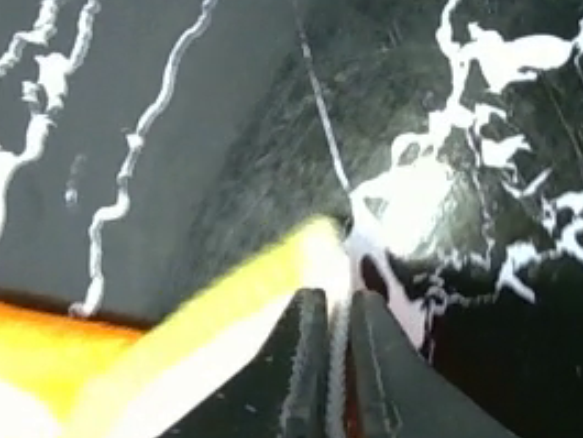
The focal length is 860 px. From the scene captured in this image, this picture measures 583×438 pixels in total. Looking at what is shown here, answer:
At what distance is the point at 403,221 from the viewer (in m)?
0.165

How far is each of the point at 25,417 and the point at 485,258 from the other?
0.374ft

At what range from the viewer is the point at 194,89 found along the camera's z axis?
0.612 feet

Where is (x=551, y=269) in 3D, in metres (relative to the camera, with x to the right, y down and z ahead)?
(0.046, 0.009, 0.151)

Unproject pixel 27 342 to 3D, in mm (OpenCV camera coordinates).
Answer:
(-61, 29, 205)

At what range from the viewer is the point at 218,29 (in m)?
0.183

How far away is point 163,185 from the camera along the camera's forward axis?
0.192 m

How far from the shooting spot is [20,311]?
21.3cm

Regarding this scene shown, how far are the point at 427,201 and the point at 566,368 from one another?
0.129 ft

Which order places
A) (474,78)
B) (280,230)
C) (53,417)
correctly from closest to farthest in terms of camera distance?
(474,78) → (280,230) → (53,417)

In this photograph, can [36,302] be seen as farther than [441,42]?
Yes

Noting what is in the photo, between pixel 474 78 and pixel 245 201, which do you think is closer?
pixel 474 78

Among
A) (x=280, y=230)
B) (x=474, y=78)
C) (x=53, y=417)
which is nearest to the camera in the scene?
(x=474, y=78)

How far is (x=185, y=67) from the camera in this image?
18.7 cm

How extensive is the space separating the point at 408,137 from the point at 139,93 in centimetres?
6.5

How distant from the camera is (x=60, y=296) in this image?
0.208 metres

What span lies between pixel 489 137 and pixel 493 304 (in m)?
0.031

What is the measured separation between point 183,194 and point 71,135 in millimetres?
35

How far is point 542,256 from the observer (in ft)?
0.498

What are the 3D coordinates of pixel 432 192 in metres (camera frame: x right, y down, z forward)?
(0.027, -0.005, 0.162)

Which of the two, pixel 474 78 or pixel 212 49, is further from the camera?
pixel 212 49

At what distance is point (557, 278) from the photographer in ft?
0.495

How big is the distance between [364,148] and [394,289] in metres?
0.028
